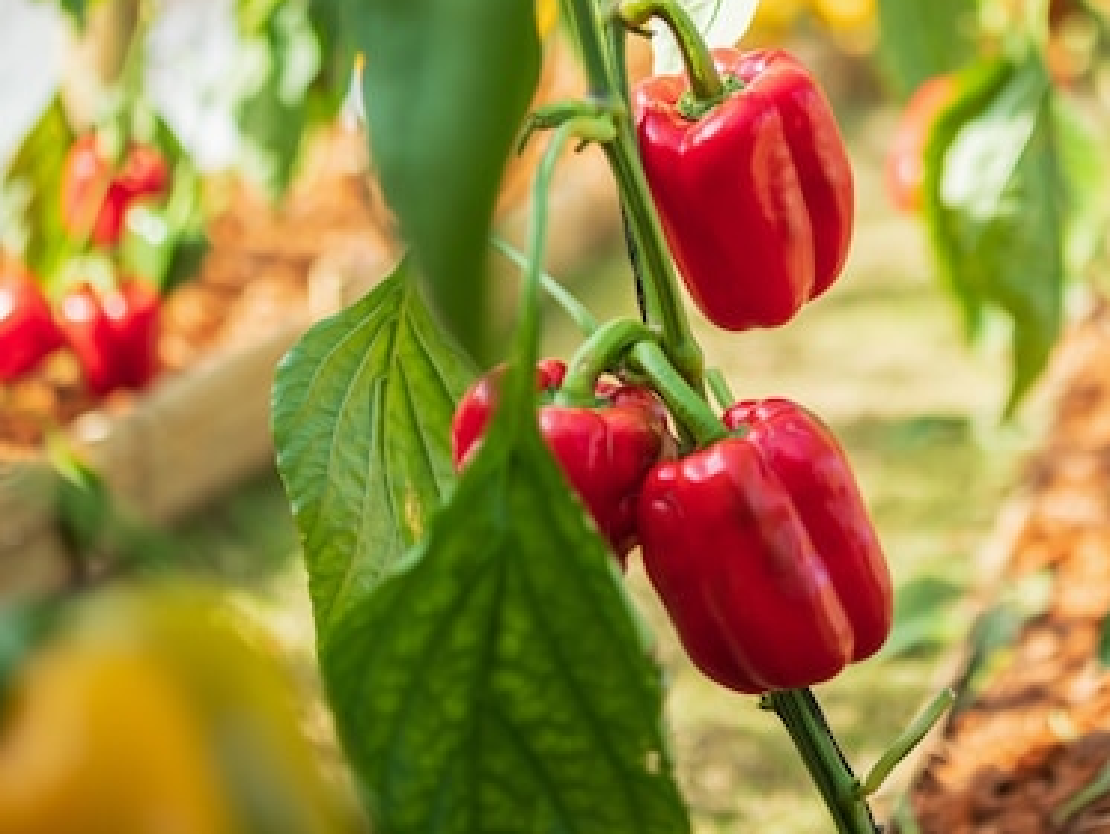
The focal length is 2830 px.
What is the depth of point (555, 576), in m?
0.780
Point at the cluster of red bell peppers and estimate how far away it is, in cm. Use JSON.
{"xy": [763, 463], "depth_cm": 88.1}
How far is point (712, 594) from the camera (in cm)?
87.7
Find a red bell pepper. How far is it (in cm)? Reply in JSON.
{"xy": [766, 552], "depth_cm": 87.2}
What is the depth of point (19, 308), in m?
1.698
